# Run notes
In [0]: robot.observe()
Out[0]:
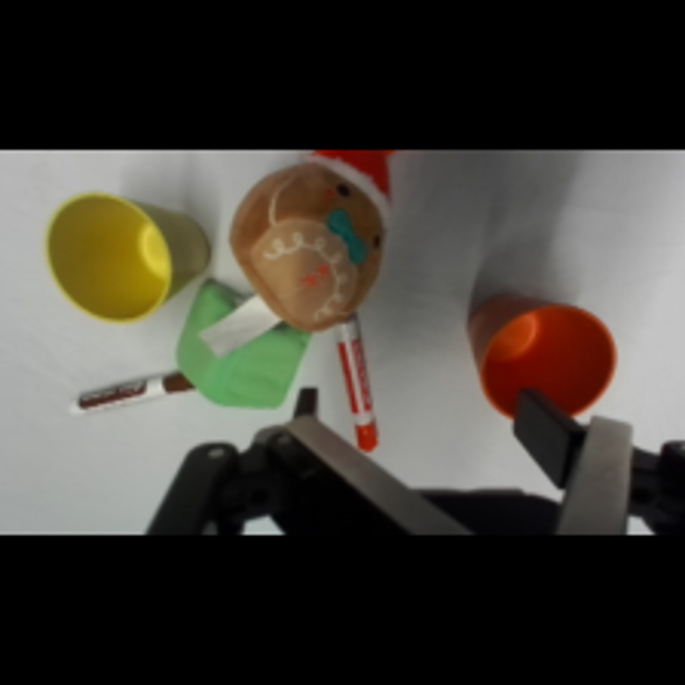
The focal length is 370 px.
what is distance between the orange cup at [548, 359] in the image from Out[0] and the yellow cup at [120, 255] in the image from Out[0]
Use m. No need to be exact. around 0.33 m
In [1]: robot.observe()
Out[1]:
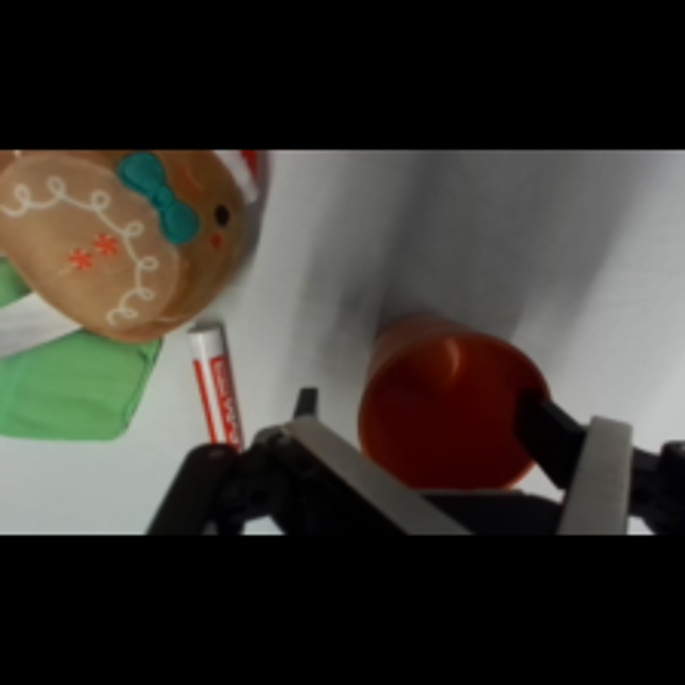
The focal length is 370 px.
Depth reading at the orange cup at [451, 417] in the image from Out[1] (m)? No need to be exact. around 0.20 m
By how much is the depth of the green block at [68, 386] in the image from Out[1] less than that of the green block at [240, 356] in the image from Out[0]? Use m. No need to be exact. 0.07 m
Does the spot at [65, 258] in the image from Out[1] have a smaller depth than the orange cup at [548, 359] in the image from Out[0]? yes
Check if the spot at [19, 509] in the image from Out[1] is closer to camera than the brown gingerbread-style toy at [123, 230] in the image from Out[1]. no
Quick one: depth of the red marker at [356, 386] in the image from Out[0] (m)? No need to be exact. around 0.30 m
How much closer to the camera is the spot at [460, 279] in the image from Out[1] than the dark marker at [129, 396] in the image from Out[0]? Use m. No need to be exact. 0.11 m
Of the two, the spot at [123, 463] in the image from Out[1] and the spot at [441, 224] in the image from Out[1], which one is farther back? the spot at [123, 463] in the image from Out[1]
